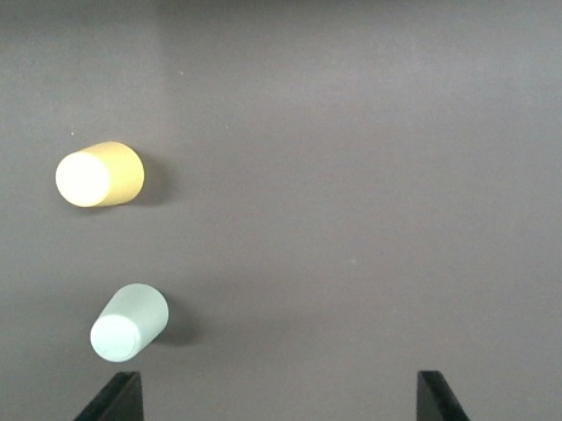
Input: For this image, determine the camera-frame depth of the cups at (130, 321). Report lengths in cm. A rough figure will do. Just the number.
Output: 51
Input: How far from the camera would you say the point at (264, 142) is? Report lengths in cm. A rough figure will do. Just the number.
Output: 57
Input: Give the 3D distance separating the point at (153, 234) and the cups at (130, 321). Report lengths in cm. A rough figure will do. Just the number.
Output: 12
